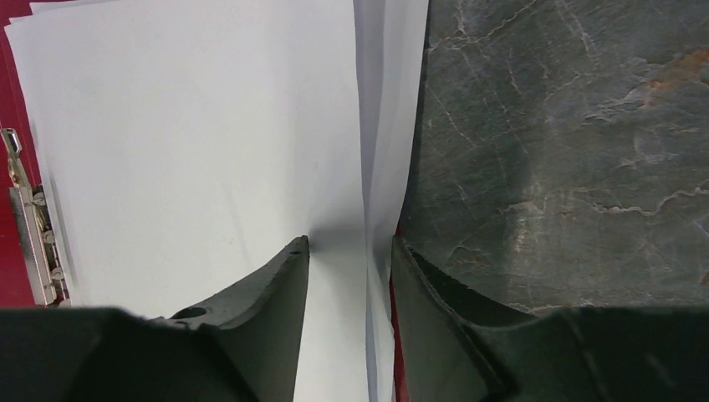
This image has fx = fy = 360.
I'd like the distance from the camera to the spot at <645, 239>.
12.4 cm
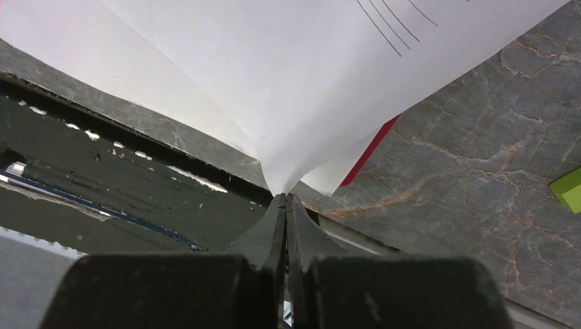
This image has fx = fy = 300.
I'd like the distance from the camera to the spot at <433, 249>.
24.5 cm
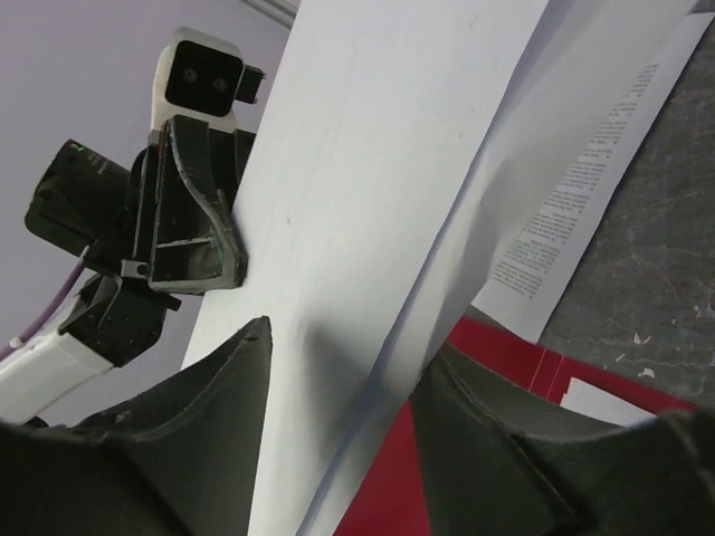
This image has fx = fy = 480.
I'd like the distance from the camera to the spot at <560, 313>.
40.9 cm
